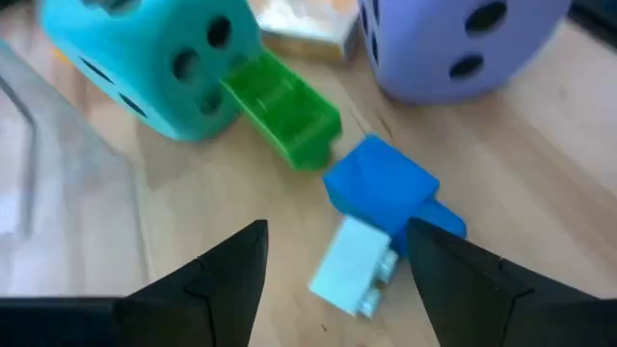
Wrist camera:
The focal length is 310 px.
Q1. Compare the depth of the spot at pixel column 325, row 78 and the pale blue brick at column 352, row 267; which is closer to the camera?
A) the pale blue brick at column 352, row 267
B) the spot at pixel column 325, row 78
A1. A) the pale blue brick at column 352, row 267

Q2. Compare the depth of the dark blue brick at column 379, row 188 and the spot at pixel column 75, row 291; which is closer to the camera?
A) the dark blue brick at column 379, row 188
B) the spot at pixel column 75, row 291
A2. A) the dark blue brick at column 379, row 188

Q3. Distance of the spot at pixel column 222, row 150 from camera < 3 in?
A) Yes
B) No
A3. B) No

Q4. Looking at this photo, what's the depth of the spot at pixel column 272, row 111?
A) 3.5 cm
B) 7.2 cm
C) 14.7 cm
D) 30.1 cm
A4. C) 14.7 cm

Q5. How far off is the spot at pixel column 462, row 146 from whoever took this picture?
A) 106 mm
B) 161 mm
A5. B) 161 mm

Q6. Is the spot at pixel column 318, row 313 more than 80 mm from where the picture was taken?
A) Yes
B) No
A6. A) Yes

